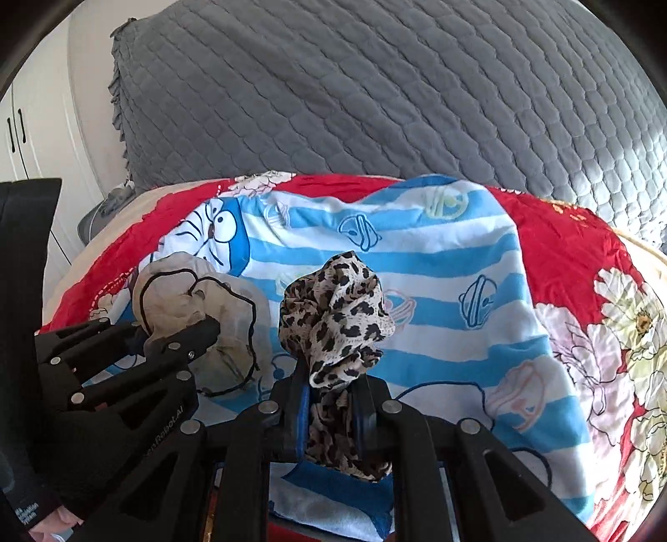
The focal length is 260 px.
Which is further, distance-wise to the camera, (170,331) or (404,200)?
(404,200)

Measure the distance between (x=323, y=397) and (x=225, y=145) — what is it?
0.524 meters

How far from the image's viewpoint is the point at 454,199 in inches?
6.79

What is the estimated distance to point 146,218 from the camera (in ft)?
1.157

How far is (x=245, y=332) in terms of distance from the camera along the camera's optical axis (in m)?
0.149

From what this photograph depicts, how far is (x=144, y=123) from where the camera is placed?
40.7 cm

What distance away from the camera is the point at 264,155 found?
430mm

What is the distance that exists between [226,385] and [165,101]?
24.71 inches

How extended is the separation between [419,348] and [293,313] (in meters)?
0.089

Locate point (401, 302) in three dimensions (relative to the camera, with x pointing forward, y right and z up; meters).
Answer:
(0.182, 0.051, -0.008)

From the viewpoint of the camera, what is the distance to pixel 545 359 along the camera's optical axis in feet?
0.271

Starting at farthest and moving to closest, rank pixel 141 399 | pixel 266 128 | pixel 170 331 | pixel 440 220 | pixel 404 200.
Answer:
1. pixel 266 128
2. pixel 404 200
3. pixel 440 220
4. pixel 170 331
5. pixel 141 399

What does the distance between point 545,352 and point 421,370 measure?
77 mm

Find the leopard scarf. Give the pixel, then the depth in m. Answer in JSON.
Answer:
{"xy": [334, 309], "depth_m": 0.098}

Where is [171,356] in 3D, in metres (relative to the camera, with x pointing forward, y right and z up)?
(0.105, -0.078, -0.032)

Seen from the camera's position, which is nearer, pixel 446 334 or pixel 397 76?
pixel 446 334

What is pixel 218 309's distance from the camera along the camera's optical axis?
0.146 m

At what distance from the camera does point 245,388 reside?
0.477ft
